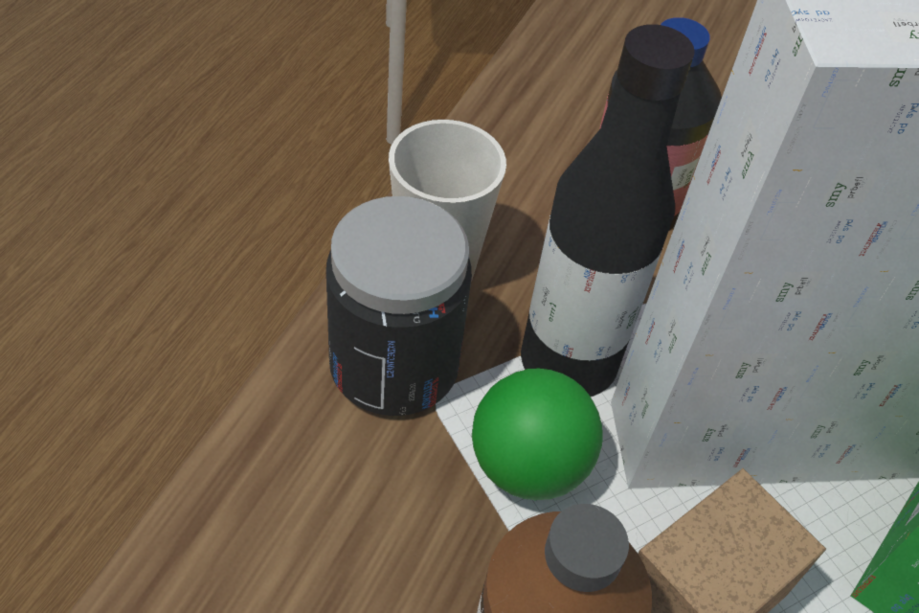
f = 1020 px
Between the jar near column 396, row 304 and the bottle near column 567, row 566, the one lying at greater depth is the jar.
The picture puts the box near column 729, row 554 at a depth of 18.8 in.
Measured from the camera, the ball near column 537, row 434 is 19.9 in away.
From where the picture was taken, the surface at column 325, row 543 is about 20.9 in away.
